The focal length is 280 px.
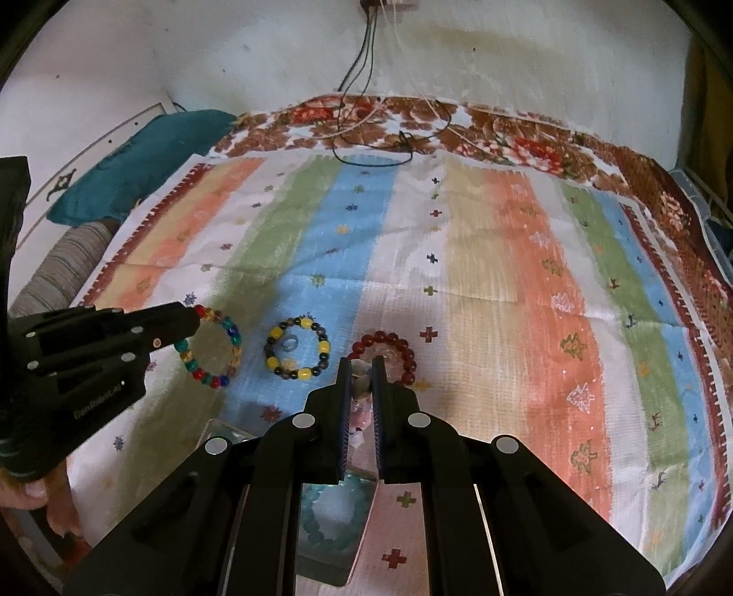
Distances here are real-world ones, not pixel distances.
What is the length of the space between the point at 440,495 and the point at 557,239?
492 millimetres

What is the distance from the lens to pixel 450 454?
0.064 metres

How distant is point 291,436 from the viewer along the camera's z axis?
0.071 m

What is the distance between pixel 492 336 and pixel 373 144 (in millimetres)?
570

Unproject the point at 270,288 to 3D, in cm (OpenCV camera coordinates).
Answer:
(-12.6, -1.5, 35.8)

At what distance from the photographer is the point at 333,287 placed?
0.350m

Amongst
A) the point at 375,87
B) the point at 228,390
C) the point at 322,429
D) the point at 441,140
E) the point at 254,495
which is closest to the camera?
the point at 254,495

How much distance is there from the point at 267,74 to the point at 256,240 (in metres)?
0.763

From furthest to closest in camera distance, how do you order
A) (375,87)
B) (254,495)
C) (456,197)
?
(375,87)
(456,197)
(254,495)

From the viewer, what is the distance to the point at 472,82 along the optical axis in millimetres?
627

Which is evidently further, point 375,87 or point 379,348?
point 375,87

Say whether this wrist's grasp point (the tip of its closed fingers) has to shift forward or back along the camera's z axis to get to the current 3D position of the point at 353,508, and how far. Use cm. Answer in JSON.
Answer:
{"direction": "forward", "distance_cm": 6.1}

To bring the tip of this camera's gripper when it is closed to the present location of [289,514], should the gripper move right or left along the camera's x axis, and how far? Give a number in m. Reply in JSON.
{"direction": "left", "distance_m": 0.018}

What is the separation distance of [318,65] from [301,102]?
14.9 centimetres

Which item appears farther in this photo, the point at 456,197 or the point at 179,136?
the point at 179,136

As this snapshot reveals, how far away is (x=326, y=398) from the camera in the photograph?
9.2 cm

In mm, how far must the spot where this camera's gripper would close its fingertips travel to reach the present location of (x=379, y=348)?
164

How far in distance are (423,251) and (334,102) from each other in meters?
0.717

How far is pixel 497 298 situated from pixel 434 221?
16.4 centimetres

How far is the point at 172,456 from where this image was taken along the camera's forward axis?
20.9 cm

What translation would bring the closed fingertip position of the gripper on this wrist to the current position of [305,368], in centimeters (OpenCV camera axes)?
(-6.3, 3.5, 15.2)

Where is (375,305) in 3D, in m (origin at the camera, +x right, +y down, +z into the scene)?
(0.011, 0.007, 0.330)

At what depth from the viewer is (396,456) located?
0.223ft

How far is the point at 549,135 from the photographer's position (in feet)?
1.985

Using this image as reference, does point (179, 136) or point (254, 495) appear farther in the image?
point (179, 136)

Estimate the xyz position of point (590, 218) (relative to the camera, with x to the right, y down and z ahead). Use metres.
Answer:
(0.474, -0.171, 0.437)

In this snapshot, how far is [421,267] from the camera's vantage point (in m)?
0.360
